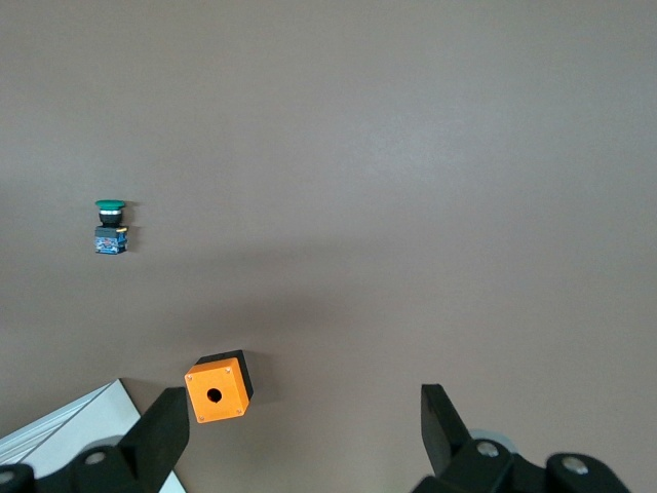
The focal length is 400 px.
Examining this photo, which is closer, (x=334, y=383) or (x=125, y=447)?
(x=125, y=447)

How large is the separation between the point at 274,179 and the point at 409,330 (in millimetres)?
308

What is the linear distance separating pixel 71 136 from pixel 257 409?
0.510m

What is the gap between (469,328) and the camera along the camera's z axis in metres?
0.613

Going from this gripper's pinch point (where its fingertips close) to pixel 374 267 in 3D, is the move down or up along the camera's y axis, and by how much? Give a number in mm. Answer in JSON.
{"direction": "up", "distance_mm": 30}

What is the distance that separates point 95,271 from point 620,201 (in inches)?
31.46

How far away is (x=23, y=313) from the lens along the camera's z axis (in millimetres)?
633

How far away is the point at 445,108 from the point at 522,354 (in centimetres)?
39.3

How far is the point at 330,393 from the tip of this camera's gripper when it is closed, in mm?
506

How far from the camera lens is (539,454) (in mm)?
642

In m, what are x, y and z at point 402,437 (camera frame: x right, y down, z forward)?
(0.118, 0.309, 0.646)

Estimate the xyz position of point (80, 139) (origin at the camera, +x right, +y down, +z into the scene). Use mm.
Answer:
(-373, -162, 587)

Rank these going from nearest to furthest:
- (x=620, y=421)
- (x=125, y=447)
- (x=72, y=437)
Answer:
(x=125, y=447), (x=72, y=437), (x=620, y=421)

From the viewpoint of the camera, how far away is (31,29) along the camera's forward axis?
563 mm

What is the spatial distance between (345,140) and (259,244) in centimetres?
20.1

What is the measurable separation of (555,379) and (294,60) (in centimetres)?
62.6

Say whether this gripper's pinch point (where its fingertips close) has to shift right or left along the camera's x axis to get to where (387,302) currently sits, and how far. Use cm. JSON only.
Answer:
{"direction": "right", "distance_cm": 9.8}

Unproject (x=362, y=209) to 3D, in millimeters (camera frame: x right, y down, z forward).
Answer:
(47, -58, 590)

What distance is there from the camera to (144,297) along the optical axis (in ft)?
2.045

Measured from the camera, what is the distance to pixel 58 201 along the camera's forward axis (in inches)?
23.75

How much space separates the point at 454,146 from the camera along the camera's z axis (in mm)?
571

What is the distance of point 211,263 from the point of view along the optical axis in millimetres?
611

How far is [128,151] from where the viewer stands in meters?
0.588

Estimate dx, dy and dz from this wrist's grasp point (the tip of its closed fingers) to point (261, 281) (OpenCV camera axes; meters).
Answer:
(-0.096, -0.008, 0.449)

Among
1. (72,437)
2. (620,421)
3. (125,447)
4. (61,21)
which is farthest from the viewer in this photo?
(620,421)

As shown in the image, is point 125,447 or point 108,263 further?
point 108,263
